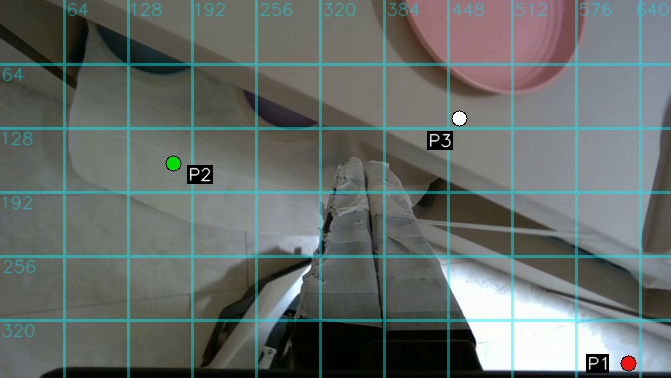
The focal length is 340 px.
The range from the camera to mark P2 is 0.709 m.
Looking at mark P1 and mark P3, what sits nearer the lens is mark P3.
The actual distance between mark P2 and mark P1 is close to 2.154 m.
